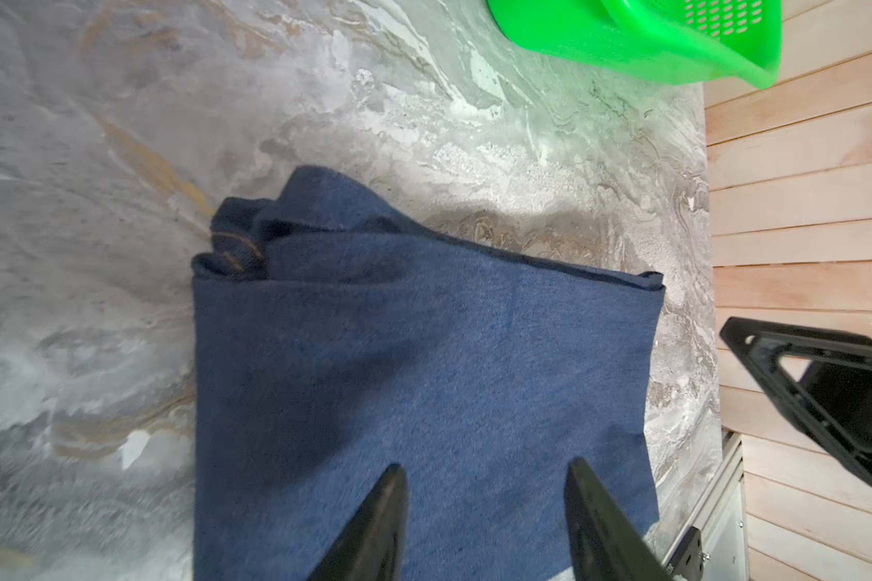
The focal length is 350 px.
Q1. How far must the fingertips go to be at the green perforated basket seen at (617, 42)?
A1. 260mm from the fingertips.

